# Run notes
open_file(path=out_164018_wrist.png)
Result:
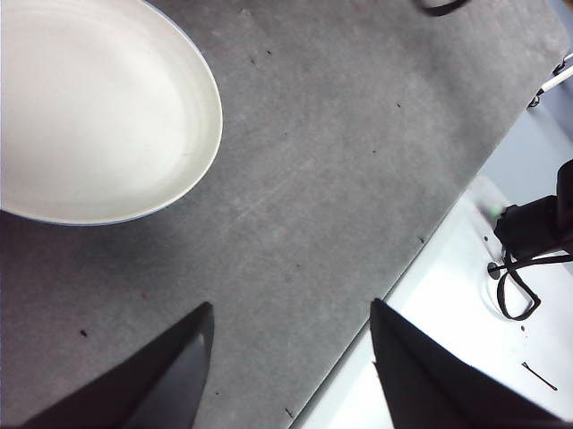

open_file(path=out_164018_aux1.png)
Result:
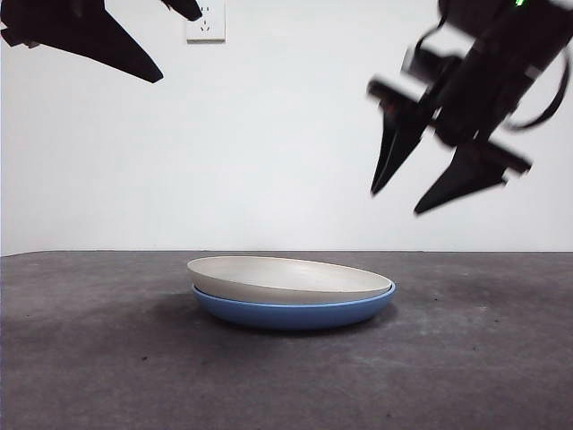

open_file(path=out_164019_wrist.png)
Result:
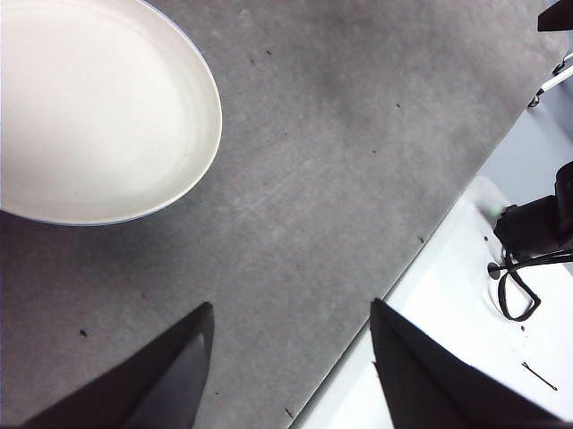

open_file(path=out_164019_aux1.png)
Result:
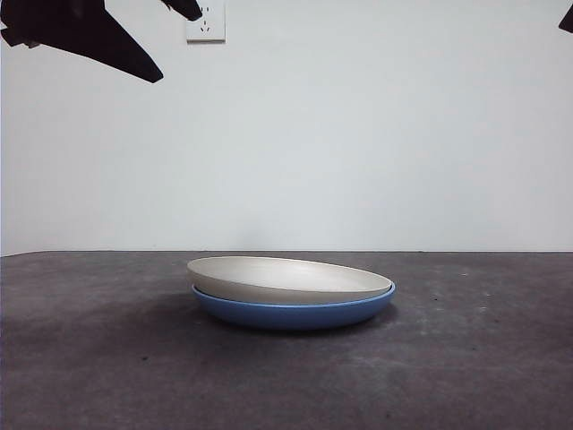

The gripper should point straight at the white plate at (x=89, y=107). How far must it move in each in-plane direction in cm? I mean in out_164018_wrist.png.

left 15.3, then up 4.0

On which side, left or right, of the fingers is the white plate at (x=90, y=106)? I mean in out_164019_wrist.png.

left

